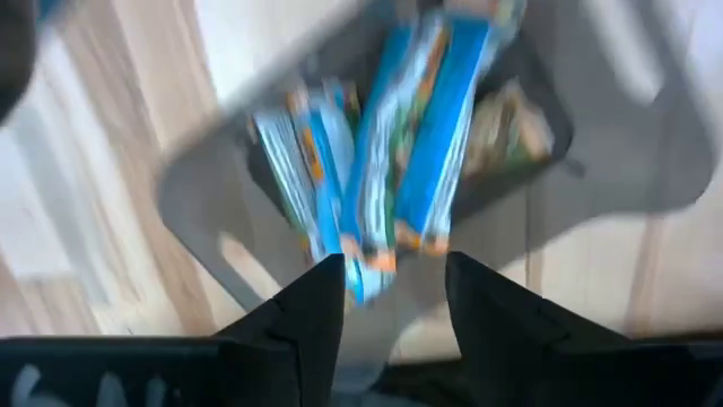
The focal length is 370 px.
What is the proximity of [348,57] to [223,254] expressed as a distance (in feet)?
0.50

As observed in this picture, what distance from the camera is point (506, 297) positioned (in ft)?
0.24

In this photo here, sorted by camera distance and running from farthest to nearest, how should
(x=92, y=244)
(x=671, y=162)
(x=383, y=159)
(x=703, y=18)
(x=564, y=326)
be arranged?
(x=92, y=244)
(x=671, y=162)
(x=703, y=18)
(x=383, y=159)
(x=564, y=326)

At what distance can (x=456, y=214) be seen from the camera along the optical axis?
0.24m

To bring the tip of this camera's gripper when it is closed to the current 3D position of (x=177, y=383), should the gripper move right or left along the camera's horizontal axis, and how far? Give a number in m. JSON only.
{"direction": "left", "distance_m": 0.028}

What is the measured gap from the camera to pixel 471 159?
0.21m

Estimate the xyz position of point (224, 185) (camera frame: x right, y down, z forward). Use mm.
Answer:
(-89, -13, 232)

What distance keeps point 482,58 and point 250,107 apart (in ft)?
0.43

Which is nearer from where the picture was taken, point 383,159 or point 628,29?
point 383,159

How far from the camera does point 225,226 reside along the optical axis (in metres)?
0.24

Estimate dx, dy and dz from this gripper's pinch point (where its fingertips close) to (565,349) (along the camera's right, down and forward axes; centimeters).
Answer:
(2.0, 0.3, -5.5)

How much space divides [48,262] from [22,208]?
0.04m

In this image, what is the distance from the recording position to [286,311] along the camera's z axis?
0.07 metres

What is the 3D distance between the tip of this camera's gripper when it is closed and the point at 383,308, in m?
0.16

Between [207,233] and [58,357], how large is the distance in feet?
0.73

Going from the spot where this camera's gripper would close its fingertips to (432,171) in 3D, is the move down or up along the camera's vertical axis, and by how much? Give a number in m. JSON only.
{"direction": "up", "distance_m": 0.037}

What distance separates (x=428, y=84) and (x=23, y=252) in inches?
11.41

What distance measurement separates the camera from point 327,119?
175mm

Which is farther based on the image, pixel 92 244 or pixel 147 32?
pixel 92 244

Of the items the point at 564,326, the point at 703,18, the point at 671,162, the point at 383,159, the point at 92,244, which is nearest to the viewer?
the point at 564,326

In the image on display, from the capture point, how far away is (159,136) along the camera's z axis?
22.2 centimetres

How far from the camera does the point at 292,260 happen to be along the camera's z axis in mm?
249

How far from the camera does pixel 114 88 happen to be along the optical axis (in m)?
0.21

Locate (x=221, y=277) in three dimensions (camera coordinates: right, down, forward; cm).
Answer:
(-9.9, 4.9, 25.4)

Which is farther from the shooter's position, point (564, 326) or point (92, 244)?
point (92, 244)

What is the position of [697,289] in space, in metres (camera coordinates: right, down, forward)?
(0.234, 0.058, 0.254)

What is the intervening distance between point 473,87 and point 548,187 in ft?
0.30
